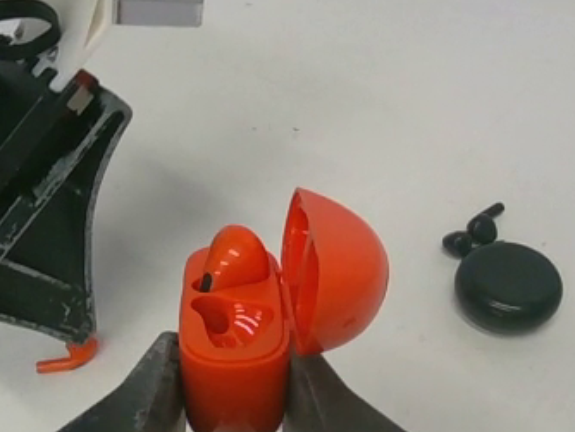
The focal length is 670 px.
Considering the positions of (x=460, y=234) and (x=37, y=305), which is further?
(x=460, y=234)

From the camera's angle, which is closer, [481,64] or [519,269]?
[519,269]

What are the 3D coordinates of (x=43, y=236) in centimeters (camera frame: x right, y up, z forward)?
(-10.0, -0.9, 27.0)

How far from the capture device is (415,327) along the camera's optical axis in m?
0.329

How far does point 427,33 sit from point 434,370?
294 mm

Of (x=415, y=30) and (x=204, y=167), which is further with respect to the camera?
(x=415, y=30)

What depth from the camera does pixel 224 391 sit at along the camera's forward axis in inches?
4.61

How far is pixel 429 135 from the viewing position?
1.419 ft

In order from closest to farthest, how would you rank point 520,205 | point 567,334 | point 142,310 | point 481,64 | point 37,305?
point 37,305, point 567,334, point 142,310, point 520,205, point 481,64

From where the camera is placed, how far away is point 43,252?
0.897 ft

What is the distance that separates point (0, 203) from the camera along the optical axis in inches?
9.53

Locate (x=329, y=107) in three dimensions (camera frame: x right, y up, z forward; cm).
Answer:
(2.8, 7.2, 46.1)

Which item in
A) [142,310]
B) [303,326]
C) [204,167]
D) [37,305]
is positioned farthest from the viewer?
[204,167]

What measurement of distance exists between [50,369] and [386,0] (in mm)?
395

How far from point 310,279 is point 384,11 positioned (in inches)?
18.40

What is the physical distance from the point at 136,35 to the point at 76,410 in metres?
0.343

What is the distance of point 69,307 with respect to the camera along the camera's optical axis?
295 mm

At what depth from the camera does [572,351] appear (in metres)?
0.313

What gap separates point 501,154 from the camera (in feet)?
1.362

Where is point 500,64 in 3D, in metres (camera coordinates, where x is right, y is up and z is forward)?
(0.146, 0.104, 0.482)

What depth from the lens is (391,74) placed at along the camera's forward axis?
0.482 metres

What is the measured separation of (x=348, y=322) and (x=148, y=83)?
413mm
